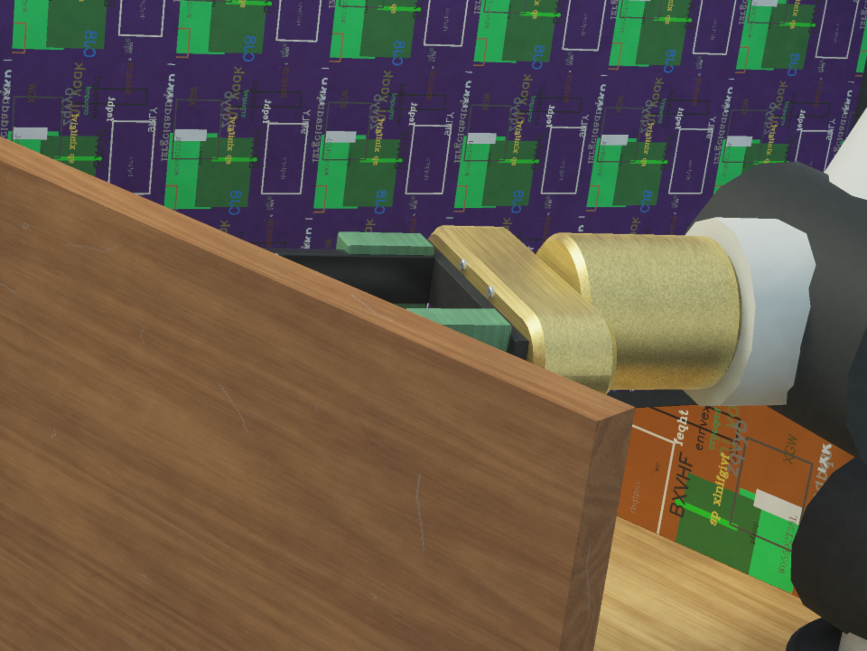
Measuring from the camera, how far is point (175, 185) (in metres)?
1.01

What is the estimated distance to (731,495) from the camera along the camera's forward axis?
1.31m

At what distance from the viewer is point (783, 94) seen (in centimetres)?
113.2

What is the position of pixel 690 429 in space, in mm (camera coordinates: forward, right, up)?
(1324, 172, -70)

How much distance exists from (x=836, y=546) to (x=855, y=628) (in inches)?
1.90

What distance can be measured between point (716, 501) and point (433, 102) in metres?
0.41

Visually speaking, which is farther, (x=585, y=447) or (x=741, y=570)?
(x=741, y=570)

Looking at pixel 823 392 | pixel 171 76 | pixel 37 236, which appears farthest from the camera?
pixel 171 76

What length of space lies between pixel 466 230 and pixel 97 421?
203 mm

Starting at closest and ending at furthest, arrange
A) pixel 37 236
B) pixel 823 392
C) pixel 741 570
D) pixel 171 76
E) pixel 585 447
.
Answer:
pixel 585 447 < pixel 37 236 < pixel 823 392 < pixel 171 76 < pixel 741 570

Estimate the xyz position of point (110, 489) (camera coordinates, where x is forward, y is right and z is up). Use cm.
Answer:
(76.5, -12.5, -6.3)

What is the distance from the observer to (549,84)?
1.07m

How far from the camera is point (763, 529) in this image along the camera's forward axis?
4.272 ft

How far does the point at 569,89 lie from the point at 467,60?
0.07 m

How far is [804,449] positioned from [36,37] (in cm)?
57.8

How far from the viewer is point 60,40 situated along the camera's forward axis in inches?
37.67

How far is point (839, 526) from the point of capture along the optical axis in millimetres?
1118

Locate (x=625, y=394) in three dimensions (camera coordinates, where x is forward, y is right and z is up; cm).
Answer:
(116.7, 11.3, -4.1)

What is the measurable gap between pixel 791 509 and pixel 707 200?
9.95 inches

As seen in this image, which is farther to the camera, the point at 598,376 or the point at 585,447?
the point at 598,376

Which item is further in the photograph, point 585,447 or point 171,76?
point 171,76

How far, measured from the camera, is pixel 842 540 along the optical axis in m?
1.11

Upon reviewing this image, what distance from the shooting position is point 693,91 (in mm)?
1107
